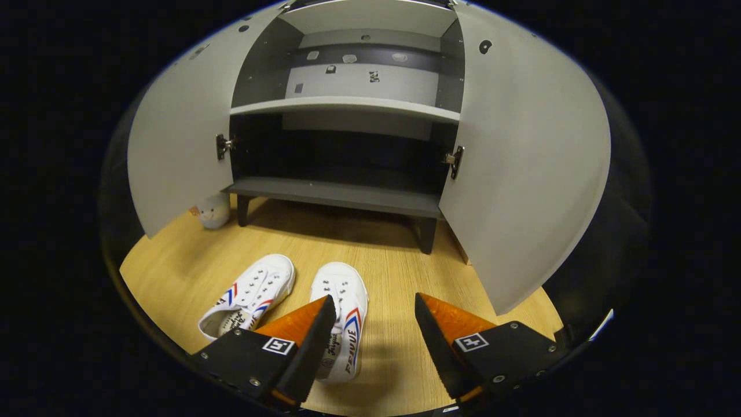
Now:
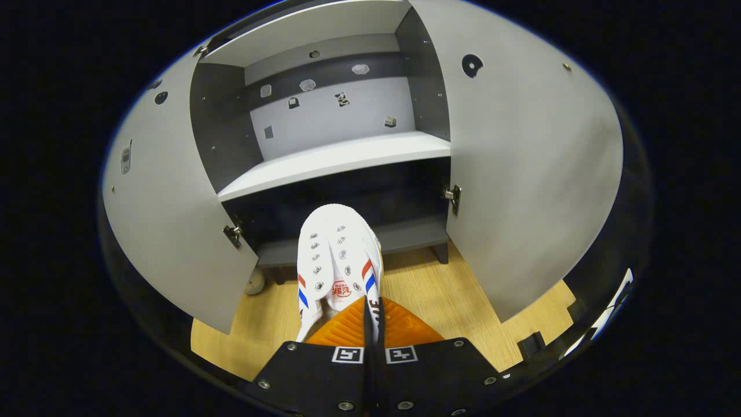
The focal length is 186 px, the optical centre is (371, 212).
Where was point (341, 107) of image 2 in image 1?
[370, 82]
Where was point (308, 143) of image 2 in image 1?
hidden
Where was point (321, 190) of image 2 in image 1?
[324, 153]
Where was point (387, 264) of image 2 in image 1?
[361, 237]
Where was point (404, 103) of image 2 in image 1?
[429, 92]
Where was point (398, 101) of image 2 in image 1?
[424, 89]
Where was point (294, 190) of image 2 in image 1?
[296, 145]
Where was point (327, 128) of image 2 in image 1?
[352, 97]
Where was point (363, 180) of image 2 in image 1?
[367, 154]
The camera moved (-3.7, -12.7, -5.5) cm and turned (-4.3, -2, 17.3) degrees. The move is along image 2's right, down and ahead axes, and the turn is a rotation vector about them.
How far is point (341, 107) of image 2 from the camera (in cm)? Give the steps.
In image 1: (370, 82)
Lens distortion: too large to triangulate
Estimated depth ≈ 49.9 cm
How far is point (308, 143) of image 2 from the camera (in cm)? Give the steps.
In image 1: hidden, so can't triangulate
Estimated depth ≈ 55.2 cm
